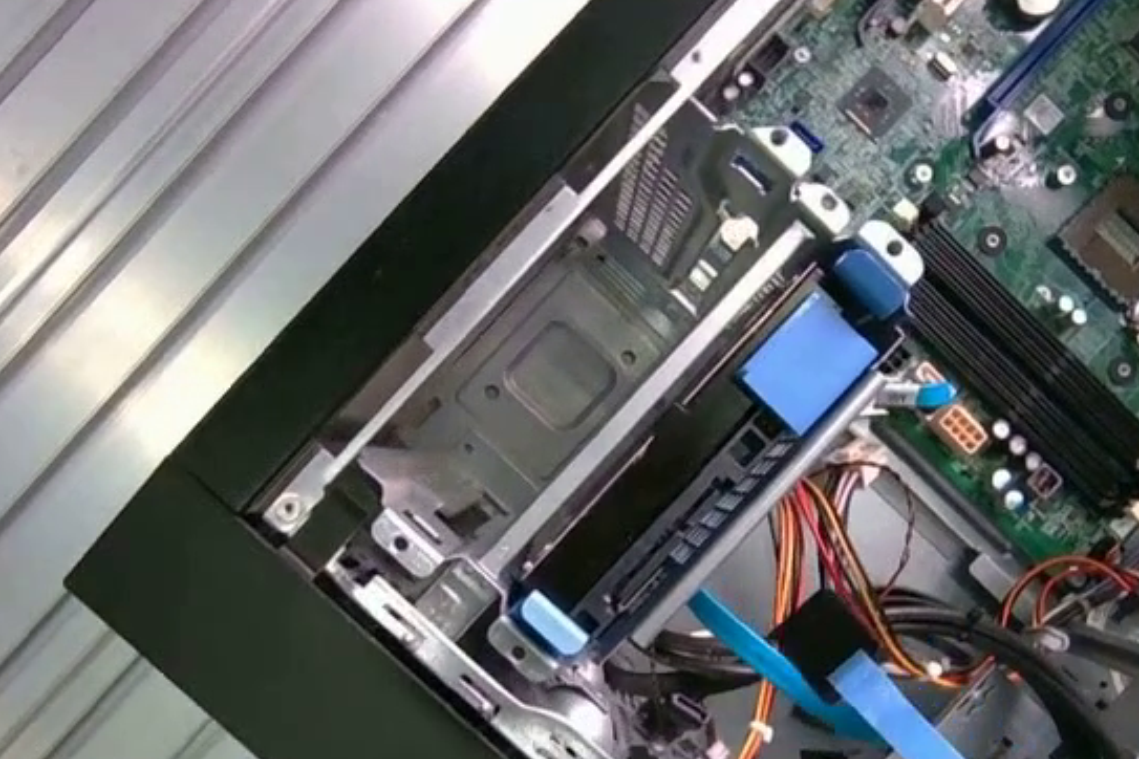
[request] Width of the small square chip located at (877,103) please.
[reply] 2.3 cm
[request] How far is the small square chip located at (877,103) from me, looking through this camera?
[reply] 32.6 cm
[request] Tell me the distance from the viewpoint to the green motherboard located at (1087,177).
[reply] 33.3 cm
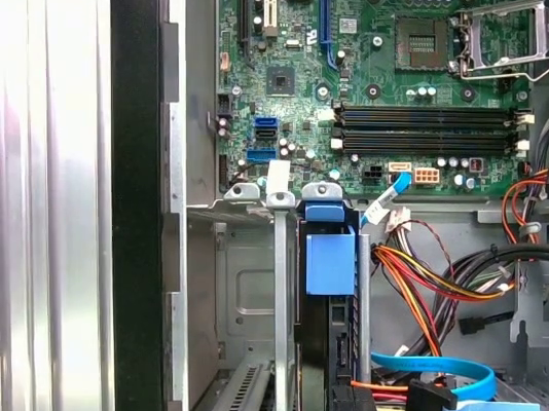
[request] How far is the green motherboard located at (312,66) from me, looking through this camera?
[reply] 31.7 cm
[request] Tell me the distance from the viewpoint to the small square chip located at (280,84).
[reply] 31.4 cm
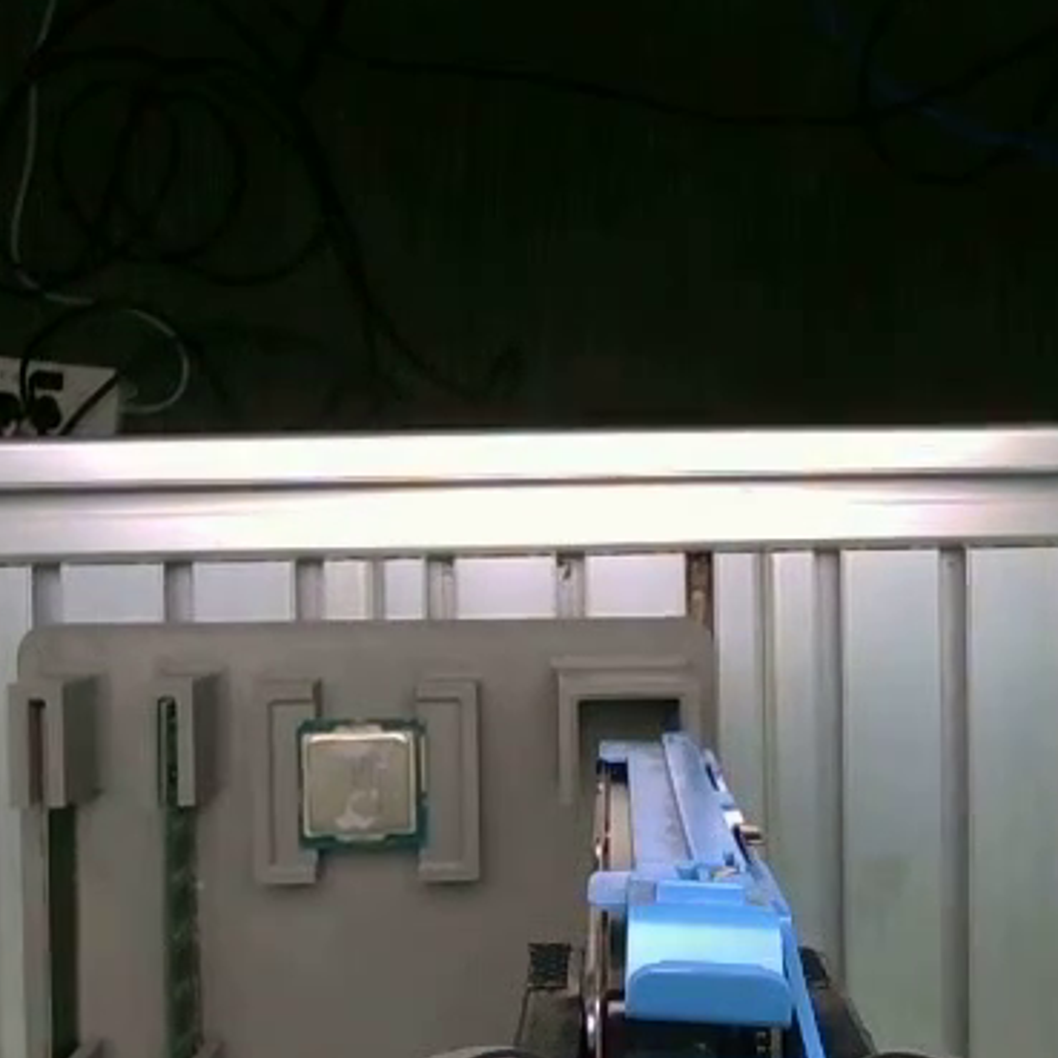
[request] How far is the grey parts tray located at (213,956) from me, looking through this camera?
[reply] 33.8 cm
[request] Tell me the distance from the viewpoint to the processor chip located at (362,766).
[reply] 32.7 cm
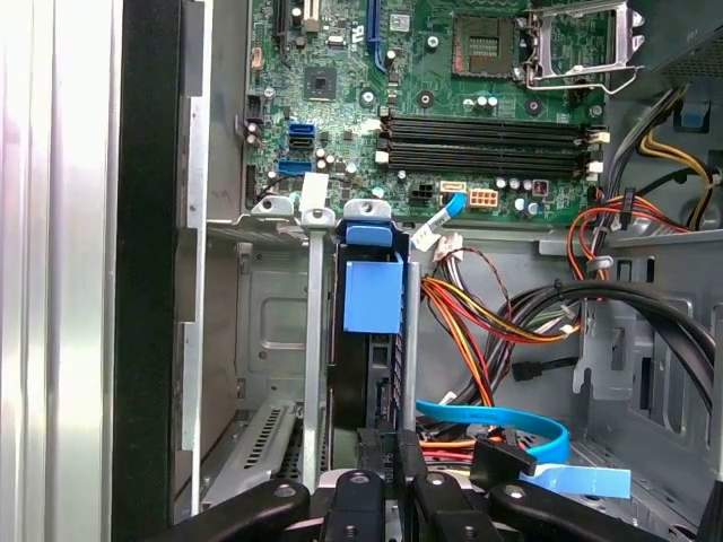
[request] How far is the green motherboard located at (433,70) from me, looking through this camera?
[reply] 30.5 cm
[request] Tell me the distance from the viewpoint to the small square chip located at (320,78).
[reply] 30.1 cm
